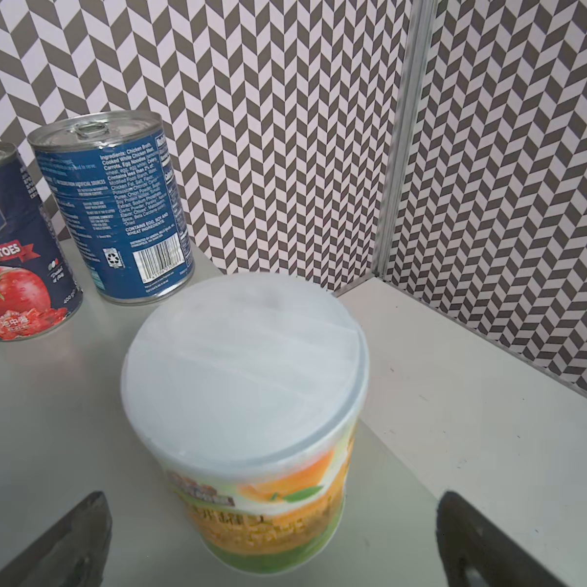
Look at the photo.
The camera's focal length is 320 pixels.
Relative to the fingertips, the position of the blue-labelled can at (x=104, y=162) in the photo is higher.
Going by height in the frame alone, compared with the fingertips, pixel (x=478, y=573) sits lower.
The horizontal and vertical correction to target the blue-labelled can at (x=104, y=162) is 96 millimeters left and 80 millimeters up.
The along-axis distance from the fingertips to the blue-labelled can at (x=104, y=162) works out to 158 millimeters.
